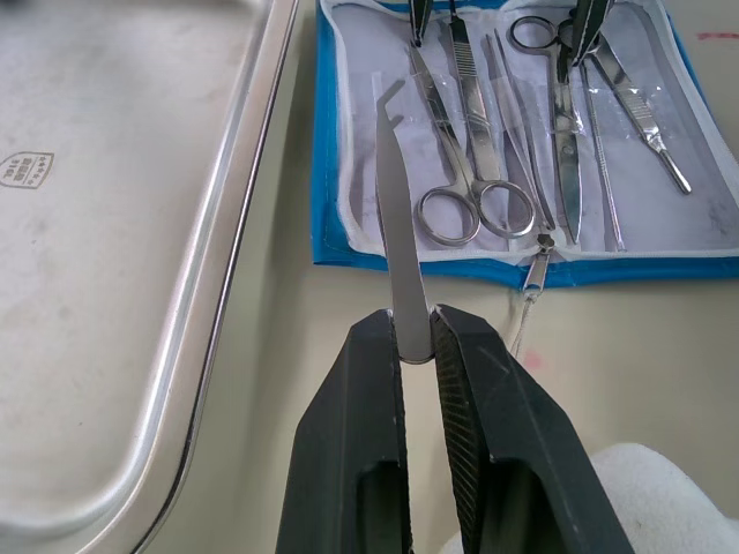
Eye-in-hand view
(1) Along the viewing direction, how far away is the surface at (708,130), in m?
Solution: 0.192m
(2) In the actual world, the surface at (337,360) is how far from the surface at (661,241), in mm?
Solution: 152mm
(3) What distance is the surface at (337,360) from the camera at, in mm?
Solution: 76mm
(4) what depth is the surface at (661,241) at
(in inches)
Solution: 6.7in
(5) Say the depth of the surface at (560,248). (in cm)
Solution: 16.9cm
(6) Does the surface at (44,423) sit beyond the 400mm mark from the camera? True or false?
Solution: false
